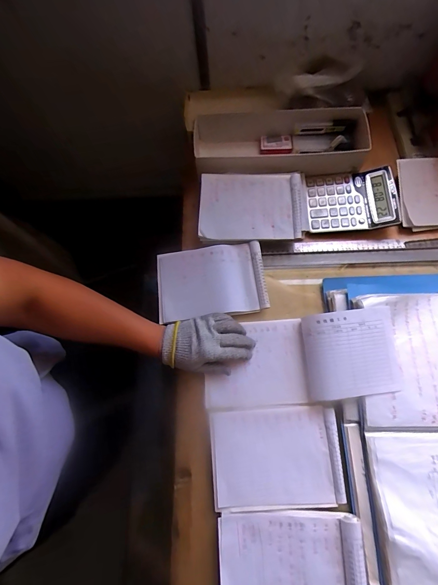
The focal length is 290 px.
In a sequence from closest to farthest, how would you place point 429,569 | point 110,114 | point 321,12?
point 429,569 < point 321,12 < point 110,114

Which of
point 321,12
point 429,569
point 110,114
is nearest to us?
point 429,569

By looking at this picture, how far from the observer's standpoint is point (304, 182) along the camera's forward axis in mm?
613

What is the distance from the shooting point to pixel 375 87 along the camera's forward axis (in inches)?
26.59

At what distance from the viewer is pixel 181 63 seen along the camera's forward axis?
58.2 cm

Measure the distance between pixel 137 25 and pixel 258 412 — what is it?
2.112 ft

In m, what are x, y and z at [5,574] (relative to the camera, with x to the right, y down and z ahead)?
(-0.415, 0.550, 0.575)

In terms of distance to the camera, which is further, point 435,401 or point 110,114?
point 110,114

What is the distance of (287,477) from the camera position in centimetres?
45.2

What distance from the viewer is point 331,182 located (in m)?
0.61

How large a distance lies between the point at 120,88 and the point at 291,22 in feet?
1.18

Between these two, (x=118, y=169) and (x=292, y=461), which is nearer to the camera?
(x=292, y=461)

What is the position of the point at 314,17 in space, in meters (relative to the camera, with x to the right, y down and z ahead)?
(0.182, -0.523, 0.563)

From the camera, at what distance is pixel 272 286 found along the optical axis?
1.839 ft

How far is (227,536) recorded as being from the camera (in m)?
0.44

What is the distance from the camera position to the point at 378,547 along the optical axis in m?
0.42

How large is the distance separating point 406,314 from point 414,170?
29.0 centimetres

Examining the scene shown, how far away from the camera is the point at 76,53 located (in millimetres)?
519

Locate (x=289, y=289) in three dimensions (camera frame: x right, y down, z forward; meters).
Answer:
(0.133, -0.006, 0.559)

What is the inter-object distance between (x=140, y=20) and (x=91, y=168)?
0.39 metres

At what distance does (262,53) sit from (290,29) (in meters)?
0.06

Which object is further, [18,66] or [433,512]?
[18,66]

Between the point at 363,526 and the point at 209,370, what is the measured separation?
1.051 ft
